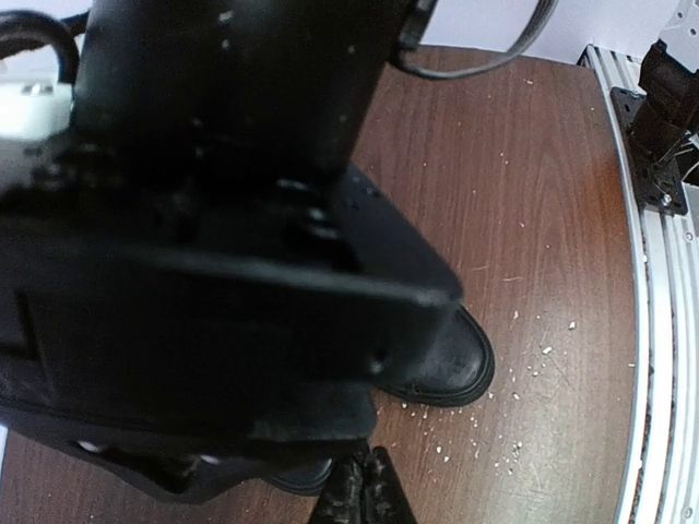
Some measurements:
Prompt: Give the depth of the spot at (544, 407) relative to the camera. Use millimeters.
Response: roughly 258 mm

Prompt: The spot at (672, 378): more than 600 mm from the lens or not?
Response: no

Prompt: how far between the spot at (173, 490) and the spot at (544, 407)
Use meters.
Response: roughly 0.274 m

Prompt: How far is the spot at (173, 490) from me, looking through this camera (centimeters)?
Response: roughly 7.7 cm

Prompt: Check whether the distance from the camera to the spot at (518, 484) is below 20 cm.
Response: no

